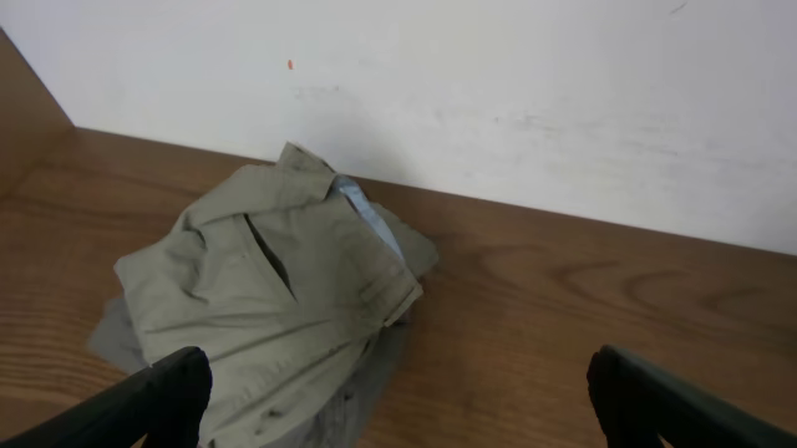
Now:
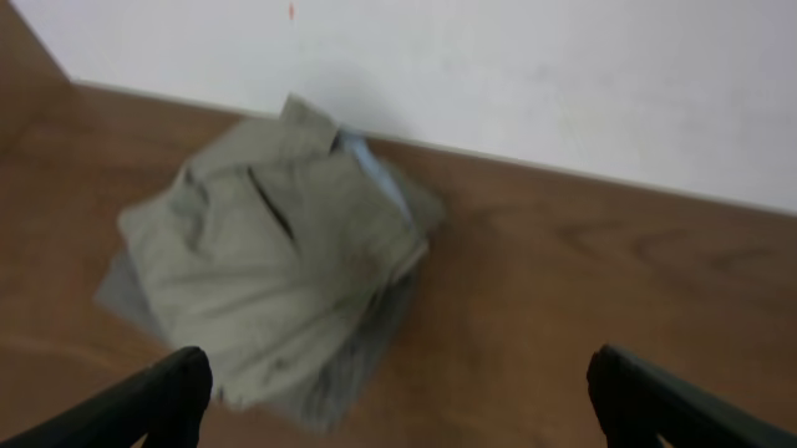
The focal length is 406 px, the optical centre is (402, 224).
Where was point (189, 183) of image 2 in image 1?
[187, 229]
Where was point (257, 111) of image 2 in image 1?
[255, 155]
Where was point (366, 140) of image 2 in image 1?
[362, 185]
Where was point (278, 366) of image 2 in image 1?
[271, 415]
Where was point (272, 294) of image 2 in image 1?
[266, 341]
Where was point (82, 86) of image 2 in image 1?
[85, 130]
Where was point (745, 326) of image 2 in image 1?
[740, 368]
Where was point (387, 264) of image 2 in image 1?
[382, 309]
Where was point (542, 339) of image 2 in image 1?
[537, 382]
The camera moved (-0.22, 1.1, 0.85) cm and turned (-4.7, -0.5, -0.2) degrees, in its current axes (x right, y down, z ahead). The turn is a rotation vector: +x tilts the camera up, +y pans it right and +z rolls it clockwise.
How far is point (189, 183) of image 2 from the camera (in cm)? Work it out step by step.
Same point in image 1: (187, 229)
Lens distortion: small
Corrected for the turn = (187, 229) rotated by (4.7, 0.5, 0.2) degrees = (191, 195)
Shift in y = 195 - 183 = 12 px
Pixels from centre = 195 - 224 = -29 px
Depth = (focal length * move down - pixels from centre * move ahead) / shift = (406 * 1.1 - (-29) * 0.85) / 12 = (446.6 - (-24.65)) / 12 = 471.25 / 12 = 39.3 cm
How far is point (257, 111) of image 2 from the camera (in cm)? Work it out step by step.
Same point in image 1: (255, 155)
Lens distortion: small
Corrected for the turn = (255, 155) rotated by (4.7, 0.5, 0.2) degrees = (257, 120)
Shift in y = 120 - 111 = 9 px, too small to triangulate
Depth: about 56.9 cm
